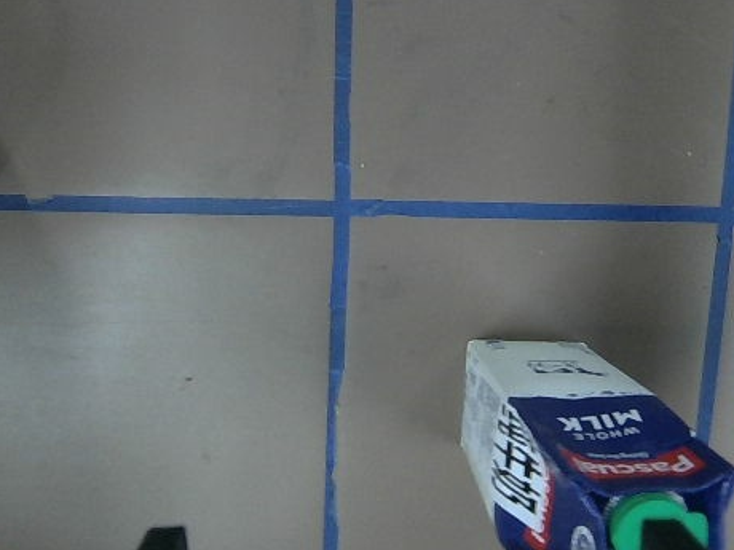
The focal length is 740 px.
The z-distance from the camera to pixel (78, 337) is 45.8 cm.
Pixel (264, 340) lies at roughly 46.3 cm from the camera.
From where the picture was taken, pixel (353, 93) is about 43.9 cm away.
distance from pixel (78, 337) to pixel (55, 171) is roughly 10.3 cm
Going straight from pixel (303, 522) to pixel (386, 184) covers 22.5 cm.
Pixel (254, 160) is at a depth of 44.4 cm.
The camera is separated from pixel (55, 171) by 44.1 cm.
